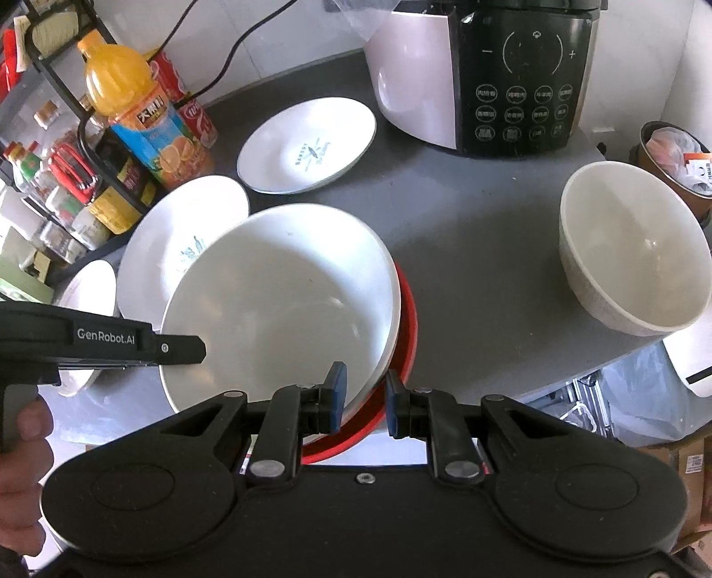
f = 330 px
In three-dimensional space, how far apart are the worktop at (467, 231) and pixel (324, 336)?
They're about 179mm apart.
In three-dimensional space, how far apart are pixel (568, 223) and pixel (432, 208)?
They're about 145mm apart.
In three-dimensional space, how far apart are pixel (475, 266) and pixel (210, 320)?
They're about 222mm apart.
